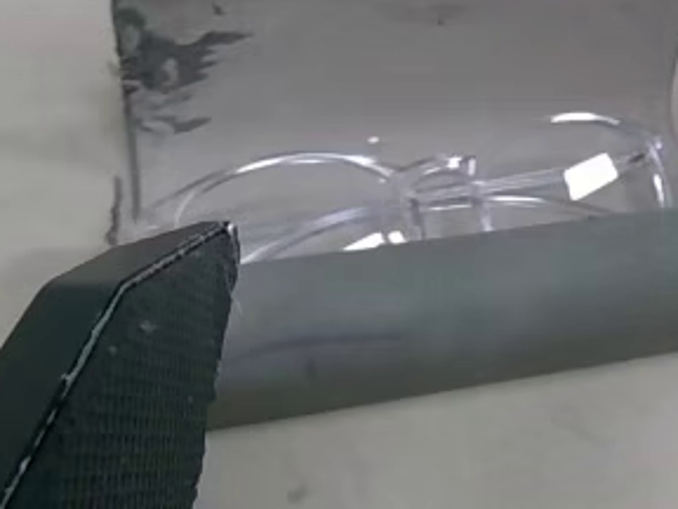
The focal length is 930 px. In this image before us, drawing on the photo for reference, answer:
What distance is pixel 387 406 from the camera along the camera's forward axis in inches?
7.42

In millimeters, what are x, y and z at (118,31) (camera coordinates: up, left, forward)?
(52, 50, 221)

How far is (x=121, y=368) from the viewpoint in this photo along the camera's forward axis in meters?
0.077

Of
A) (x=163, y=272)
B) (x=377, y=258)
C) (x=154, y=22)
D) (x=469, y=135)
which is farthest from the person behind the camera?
(x=469, y=135)

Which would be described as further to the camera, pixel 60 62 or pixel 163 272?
pixel 60 62

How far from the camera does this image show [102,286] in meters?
0.080

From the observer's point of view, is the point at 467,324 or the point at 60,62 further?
the point at 60,62

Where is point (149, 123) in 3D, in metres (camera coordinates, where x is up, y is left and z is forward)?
(0.033, 0.046, 0.236)

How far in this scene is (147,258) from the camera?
8.9 centimetres

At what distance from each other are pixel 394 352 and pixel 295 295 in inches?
0.87

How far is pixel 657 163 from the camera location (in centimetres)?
24.6

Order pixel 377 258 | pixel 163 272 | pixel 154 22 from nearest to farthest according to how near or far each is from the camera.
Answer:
pixel 163 272
pixel 377 258
pixel 154 22

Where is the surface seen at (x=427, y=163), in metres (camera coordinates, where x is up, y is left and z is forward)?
(0.024, -0.024, 0.244)

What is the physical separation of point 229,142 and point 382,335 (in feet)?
0.297

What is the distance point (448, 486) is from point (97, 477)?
4.43 inches

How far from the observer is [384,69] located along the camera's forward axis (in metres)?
0.242

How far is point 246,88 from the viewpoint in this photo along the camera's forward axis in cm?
23.8

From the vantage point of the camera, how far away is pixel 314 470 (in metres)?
0.178

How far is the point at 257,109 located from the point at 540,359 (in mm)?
101

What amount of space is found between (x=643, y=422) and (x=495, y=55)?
10.8 cm

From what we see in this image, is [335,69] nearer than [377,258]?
No

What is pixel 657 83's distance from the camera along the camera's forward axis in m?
0.258

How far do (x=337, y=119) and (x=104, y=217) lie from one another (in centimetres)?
6.4
